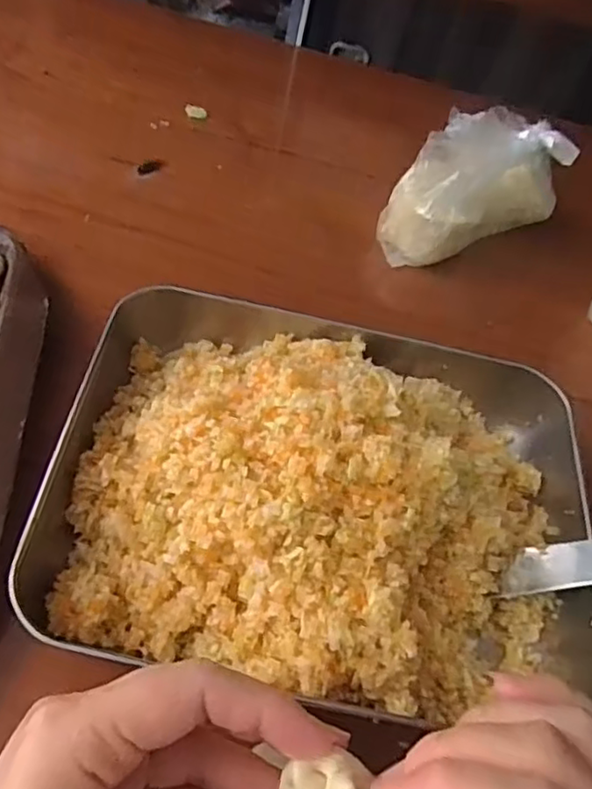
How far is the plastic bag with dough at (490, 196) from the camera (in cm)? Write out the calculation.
Edge pixels: (386, 261), (578, 149)
True size ~ 16.2 cm
Apparent size = sqrt((578 - 386)**2 + (261 - 149)**2) = 222 px
Focal length ~ 630 px
Distance from the camera = focal length * true size / apparent size = 630 * 16.2 / 222 = 46.0 cm
